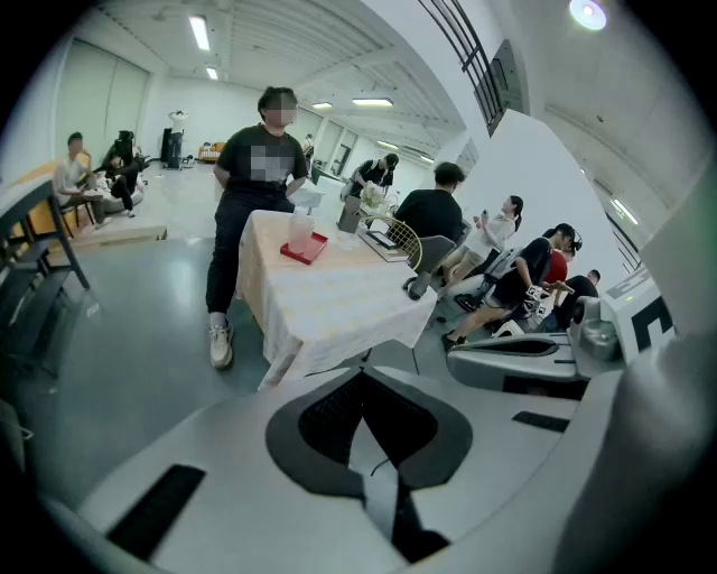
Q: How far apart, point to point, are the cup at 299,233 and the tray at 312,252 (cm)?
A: I get 8.5 cm.
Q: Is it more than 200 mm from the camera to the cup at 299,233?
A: Yes.
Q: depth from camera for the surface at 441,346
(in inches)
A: It's about 56.5 in away.
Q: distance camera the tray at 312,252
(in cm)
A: The camera is 53.0 cm from the tray at 312,252.
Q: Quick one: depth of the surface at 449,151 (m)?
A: 2.122 m, roughly.
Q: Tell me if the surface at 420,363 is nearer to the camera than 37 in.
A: No.
